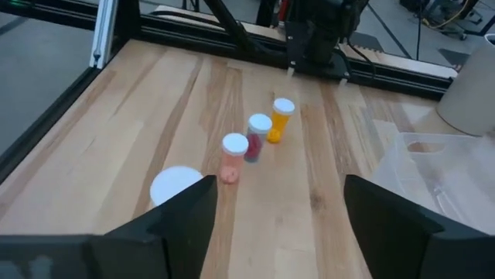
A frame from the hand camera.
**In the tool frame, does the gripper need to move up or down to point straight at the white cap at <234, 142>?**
Down

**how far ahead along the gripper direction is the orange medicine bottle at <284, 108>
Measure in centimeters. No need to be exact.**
21cm

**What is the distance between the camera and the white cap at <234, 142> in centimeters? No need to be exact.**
25cm

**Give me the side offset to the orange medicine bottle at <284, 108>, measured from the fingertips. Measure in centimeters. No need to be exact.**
Right: 3cm

